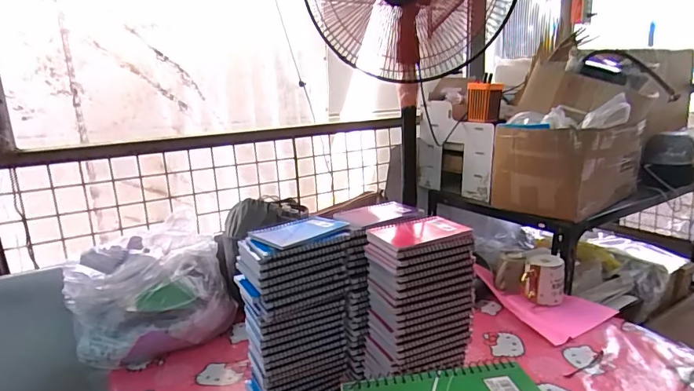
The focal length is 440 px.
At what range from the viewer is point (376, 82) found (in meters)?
2.56

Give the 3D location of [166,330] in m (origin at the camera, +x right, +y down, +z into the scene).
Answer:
(-0.335, 0.251, 0.813)

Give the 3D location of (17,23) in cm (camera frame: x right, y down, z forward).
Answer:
(-108.4, -56.5, 143.7)

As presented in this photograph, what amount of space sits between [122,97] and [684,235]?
2.07 meters

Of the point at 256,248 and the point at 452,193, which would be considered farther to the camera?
the point at 452,193

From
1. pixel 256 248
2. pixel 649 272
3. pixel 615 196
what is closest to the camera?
pixel 256 248

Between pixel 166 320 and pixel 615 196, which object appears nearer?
pixel 166 320

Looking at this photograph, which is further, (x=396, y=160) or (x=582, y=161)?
(x=396, y=160)

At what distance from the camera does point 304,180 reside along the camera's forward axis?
1204 mm

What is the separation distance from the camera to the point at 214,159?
3.514 feet

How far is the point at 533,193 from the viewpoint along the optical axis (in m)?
1.02

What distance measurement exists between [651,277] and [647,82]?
0.57 m

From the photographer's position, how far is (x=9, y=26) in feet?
4.72

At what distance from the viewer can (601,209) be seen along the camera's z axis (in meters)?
1.04

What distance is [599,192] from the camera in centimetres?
102.3

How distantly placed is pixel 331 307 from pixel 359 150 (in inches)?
27.30

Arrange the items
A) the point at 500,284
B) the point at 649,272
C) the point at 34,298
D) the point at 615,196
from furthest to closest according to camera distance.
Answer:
the point at 649,272 → the point at 615,196 → the point at 500,284 → the point at 34,298

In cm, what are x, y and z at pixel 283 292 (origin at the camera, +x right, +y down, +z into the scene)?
(-8.8, 13.4, 60.5)

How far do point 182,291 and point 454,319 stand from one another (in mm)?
498

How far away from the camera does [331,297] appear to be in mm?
654

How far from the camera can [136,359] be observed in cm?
81.1

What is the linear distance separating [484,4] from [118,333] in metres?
2.57

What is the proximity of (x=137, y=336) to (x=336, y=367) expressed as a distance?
1.255 ft
